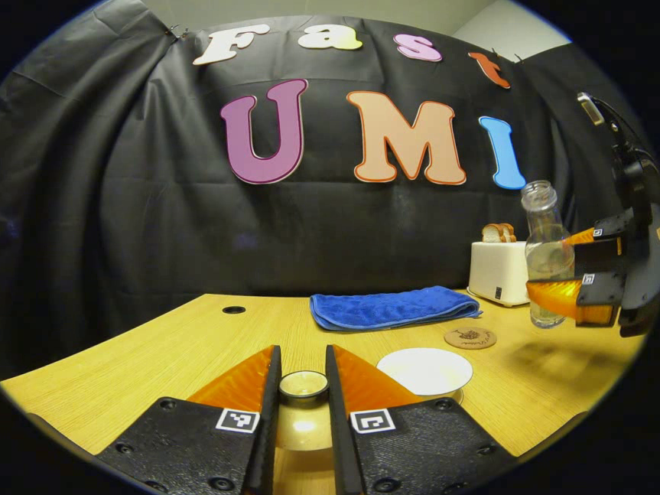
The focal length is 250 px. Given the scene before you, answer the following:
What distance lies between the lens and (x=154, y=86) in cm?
46.6

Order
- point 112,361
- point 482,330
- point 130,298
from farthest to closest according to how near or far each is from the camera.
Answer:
point 130,298 → point 482,330 → point 112,361

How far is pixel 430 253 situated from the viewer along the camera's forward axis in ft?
2.083

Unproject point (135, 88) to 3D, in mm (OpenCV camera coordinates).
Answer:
(-578, -567, 412)

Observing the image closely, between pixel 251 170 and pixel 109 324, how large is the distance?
64.0 cm

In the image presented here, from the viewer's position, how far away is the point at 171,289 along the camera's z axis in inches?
22.98

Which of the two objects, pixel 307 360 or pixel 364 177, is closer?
pixel 307 360

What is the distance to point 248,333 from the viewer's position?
0.394 metres

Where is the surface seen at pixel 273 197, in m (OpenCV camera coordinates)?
(-0.144, -0.146, 0.605)

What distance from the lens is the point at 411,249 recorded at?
2.075 ft

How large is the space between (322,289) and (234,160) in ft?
1.514

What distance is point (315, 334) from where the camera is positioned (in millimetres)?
398

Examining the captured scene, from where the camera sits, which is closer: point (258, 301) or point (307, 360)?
point (307, 360)

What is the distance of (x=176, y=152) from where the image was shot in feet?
1.836

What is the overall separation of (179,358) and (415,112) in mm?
840

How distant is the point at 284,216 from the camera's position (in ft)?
2.011

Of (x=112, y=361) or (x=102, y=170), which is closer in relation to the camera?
(x=112, y=361)

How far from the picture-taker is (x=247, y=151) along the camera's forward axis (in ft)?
1.902

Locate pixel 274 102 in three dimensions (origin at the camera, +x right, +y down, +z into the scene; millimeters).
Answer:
(-145, -473, 574)

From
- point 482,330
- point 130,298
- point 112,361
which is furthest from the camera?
point 130,298

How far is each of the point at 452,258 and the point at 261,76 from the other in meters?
0.854

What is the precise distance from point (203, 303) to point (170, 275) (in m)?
0.150

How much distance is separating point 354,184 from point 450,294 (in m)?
0.385
